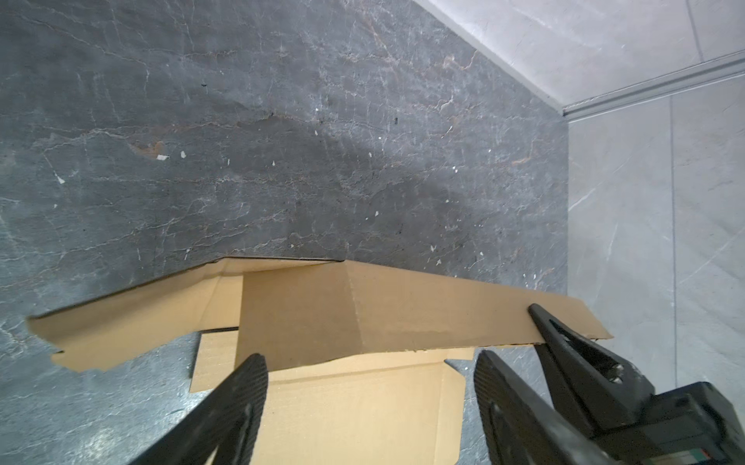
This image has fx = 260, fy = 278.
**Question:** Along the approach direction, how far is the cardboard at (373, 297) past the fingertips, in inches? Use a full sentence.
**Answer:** The gripper's remaining advance to be level with the cardboard at (373, 297) is 1.4in.

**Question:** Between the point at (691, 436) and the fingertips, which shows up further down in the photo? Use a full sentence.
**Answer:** In the photo, the point at (691, 436) appears further down.

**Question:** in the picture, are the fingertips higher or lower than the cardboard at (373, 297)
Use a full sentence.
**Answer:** In the picture, the fingertips appear lower than the cardboard at (373, 297).

